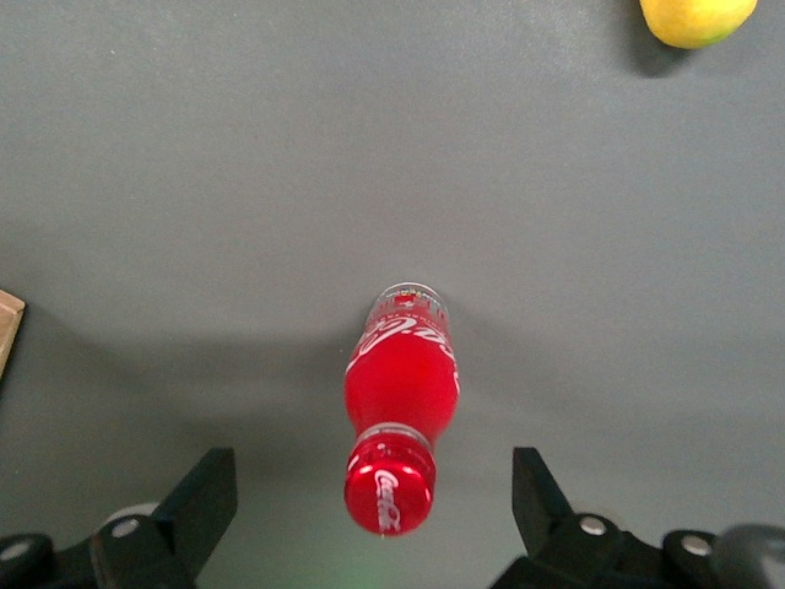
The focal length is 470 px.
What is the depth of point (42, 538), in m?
0.107
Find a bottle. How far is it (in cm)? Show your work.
Pixel: (401, 387)
Edges: (347, 409), (454, 409)
Size in pixels = 454 - 347 = 107 px
True size ≈ 4.3 cm
Distance from the camera = focal length × true size / size in pixels = 470 × 4.3 / 107 = 18.9 cm
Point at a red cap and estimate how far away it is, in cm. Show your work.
Pixel: (390, 473)
Edges: (383, 534), (396, 434)
Size in pixels = √((396 - 383)² + (534 - 434)²) = 101 px
True size ≈ 3.1 cm
Distance from the camera = focal length × true size / size in pixels = 470 × 3.1 / 101 = 14.4 cm
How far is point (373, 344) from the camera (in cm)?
21.1
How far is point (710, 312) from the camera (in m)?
0.311
